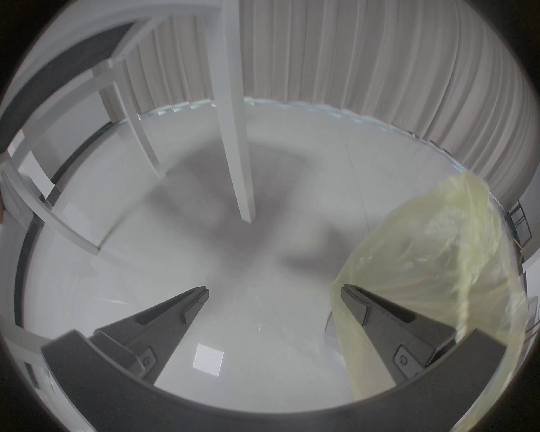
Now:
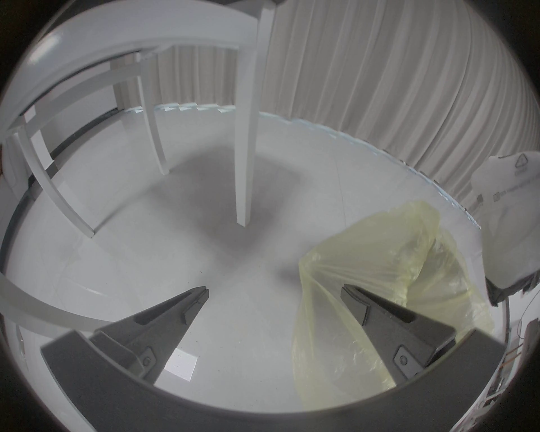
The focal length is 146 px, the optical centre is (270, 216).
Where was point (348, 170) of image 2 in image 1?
[357, 148]
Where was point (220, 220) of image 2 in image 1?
[223, 219]
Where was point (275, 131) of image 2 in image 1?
[273, 117]
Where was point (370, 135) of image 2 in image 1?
[376, 110]
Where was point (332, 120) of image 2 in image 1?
[333, 98]
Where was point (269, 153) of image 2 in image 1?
[269, 140]
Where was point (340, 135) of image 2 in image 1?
[342, 113]
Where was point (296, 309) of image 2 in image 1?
[317, 309]
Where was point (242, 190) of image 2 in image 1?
[240, 181]
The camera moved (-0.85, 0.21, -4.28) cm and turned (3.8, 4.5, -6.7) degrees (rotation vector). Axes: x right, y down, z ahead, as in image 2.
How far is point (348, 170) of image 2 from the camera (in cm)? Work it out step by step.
In image 1: (357, 148)
Lens distortion: too large to triangulate
Estimated depth ≈ 66.5 cm
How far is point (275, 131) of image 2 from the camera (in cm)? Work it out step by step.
In image 1: (273, 117)
Lens distortion: too large to triangulate
Estimated depth ≈ 82.4 cm
